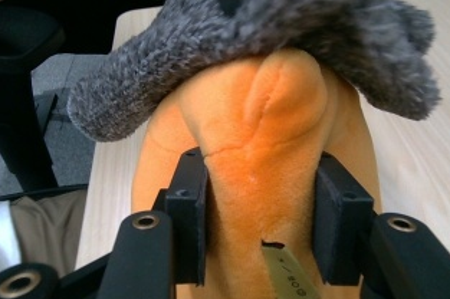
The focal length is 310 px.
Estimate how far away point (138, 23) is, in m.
0.425
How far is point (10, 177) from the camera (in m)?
1.094
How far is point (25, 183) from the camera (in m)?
0.495
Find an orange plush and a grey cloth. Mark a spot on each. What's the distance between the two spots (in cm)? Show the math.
Orange plush: at (278, 115), depth ≈ 7.8 cm
Grey cloth: at (337, 16), depth ≈ 8.3 cm
Difference in the image plane ≈ 3.2 cm
Depth difference = 8.3 - 7.8 = 0.5 cm
Total distance = √(difference in the image plane² + depth difference²) = √(3.2² + 0.5²) = 3.2 cm
